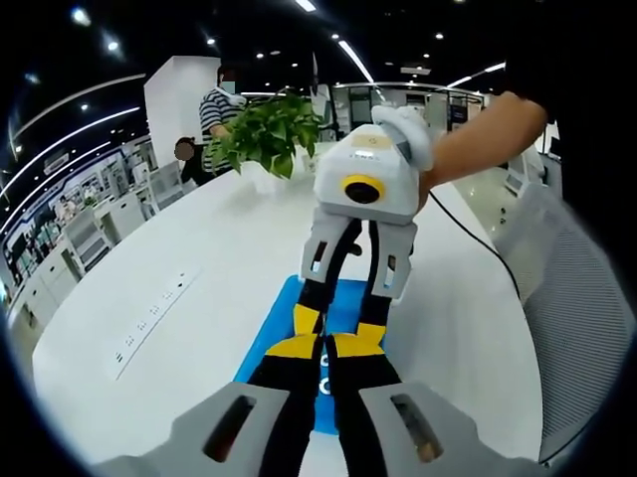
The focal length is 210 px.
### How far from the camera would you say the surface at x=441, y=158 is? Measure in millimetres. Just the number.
190

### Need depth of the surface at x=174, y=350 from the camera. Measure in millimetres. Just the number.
215

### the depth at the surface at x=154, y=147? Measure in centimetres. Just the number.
235.5

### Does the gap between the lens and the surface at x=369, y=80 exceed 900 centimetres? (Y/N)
N

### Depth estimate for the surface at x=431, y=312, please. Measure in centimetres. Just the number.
24.1

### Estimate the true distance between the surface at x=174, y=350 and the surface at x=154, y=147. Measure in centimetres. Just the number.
369.9

